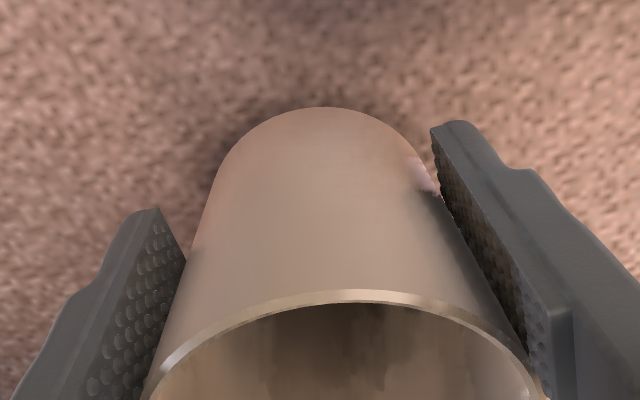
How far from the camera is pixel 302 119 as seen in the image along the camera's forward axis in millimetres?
146

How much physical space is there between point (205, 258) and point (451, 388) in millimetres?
72

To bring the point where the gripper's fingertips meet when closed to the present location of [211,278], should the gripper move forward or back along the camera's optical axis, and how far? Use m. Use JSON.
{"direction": "back", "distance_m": 0.052}

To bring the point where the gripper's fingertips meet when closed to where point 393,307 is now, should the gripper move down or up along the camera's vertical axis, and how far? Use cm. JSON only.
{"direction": "down", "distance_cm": 3.7}

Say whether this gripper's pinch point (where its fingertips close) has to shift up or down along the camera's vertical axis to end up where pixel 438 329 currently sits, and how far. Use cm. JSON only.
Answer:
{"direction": "down", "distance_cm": 3.8}

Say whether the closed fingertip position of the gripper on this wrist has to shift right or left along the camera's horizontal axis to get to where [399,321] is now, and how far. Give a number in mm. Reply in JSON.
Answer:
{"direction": "right", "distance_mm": 30}

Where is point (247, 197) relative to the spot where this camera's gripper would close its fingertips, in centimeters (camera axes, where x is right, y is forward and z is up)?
(-1.1, -3.1, -0.2)

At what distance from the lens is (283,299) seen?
79mm

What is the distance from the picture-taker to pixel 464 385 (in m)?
0.13

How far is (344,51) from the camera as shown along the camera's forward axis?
6.39 inches

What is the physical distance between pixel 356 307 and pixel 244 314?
103 millimetres

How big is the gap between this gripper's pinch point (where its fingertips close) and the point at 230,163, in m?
0.02

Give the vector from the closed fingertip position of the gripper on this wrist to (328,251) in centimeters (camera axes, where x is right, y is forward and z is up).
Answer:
(0.6, -5.8, -1.1)

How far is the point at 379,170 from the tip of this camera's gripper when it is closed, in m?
0.03

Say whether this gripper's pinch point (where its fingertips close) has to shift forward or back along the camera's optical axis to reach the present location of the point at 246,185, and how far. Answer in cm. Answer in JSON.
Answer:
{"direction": "back", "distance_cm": 2.5}

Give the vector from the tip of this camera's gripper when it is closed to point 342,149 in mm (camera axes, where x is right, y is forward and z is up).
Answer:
(10, -20, 10)

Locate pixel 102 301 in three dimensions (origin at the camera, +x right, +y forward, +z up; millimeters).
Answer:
(-44, 107, -21)

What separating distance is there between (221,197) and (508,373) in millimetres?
75

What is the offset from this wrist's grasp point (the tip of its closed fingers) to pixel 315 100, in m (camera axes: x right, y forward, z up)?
(0.004, 0.023, 0.030)

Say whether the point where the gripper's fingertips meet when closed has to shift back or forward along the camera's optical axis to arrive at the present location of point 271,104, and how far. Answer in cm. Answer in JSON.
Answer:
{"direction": "forward", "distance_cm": 2.3}
